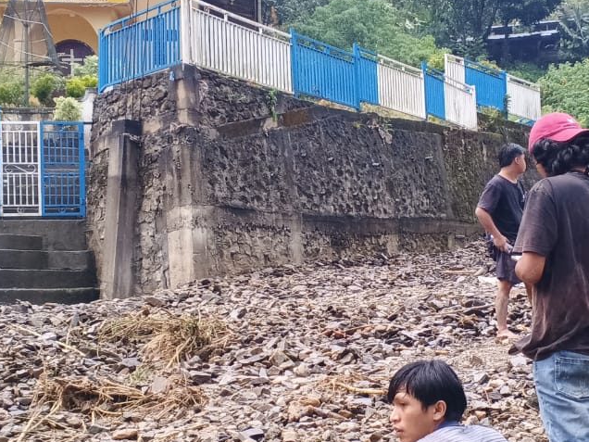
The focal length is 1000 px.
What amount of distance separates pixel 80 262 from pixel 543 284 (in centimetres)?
1024

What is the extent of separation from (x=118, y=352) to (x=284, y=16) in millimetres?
24264

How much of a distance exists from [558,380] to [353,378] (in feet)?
11.7

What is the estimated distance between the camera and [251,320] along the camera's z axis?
922 centimetres

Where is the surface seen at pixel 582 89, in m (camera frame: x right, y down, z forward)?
(9.74, -4.43, 33.56)

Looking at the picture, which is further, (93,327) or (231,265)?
(231,265)

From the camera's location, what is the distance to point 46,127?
45.7 ft

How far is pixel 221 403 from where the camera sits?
6736 mm

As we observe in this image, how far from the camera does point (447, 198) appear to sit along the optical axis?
16.7 meters

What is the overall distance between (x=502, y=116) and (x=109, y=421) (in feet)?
50.3

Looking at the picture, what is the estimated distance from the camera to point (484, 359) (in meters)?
7.16

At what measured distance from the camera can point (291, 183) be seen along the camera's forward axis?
44.2ft

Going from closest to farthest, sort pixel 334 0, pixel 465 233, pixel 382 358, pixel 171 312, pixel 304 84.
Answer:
pixel 382 358 < pixel 171 312 < pixel 304 84 < pixel 465 233 < pixel 334 0

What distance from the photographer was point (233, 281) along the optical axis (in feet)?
38.5

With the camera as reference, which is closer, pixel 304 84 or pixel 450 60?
pixel 304 84

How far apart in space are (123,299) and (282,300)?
195cm

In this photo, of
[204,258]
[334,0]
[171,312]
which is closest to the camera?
[171,312]

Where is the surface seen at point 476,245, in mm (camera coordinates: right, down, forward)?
(3068, 407, 16741)

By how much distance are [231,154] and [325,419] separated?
6965 millimetres

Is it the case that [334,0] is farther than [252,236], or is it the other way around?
[334,0]

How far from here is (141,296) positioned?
11809 mm

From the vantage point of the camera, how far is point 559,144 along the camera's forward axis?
3548mm

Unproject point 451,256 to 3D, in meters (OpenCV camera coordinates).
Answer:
(2.41, 0.54, 15.28)
